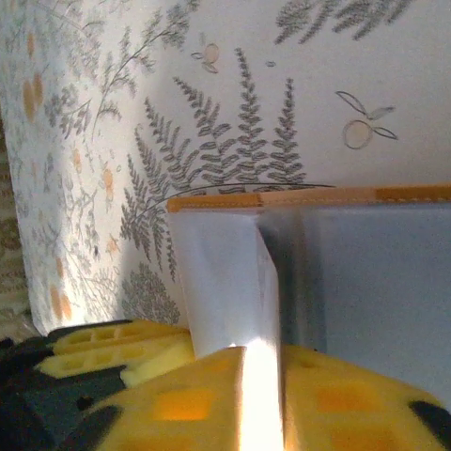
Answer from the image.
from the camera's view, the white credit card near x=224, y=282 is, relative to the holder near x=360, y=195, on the left.
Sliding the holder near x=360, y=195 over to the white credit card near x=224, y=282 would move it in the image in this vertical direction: down.
